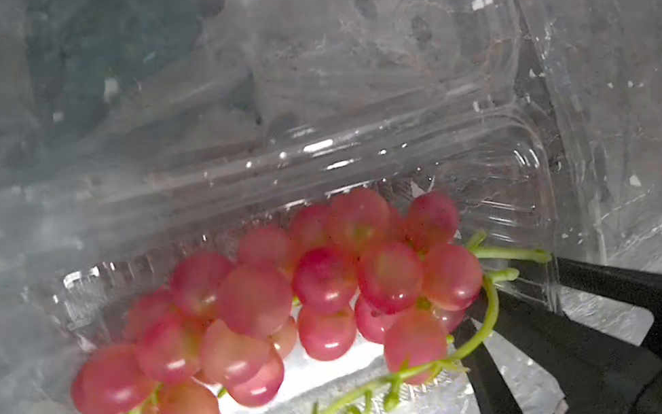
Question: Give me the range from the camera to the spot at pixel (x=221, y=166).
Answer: 16.6cm

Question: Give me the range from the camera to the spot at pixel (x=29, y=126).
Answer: 15.1cm

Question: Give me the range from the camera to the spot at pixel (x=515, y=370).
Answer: 21.5cm

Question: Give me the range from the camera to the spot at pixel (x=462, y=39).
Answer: 18.2cm

